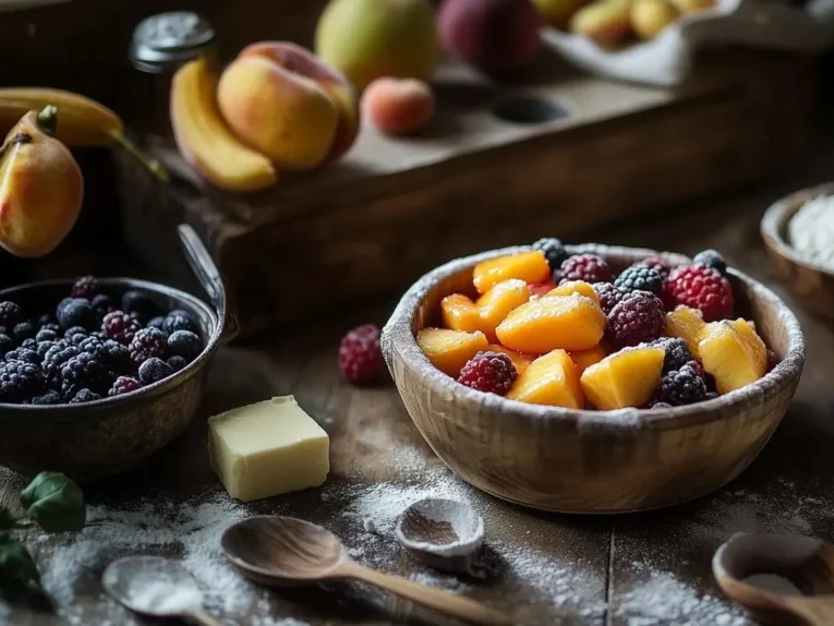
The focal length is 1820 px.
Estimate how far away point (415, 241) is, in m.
1.10
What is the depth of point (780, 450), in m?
0.95
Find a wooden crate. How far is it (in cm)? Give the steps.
Location: (481, 182)
Edges: (146, 260), (810, 98)
Size in the image = sqrt((810 - 146)^2 + (260 - 98)^2) = 683 px
Physical size ≈ 42.5 cm
Distance = focal length * physical size / size in the image = 1820 * 42.5 / 683 = 113.3 cm
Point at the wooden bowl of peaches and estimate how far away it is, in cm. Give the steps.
Location: (594, 373)
Edges: (386, 359), (798, 380)
Size in the image = sqrt((798 - 386)^2 + (380 - 359)^2) = 413 px
Physical size ≈ 19.7 cm
Distance = focal length * physical size / size in the image = 1820 * 19.7 / 413 = 86.8 cm
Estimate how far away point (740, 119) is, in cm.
126.4
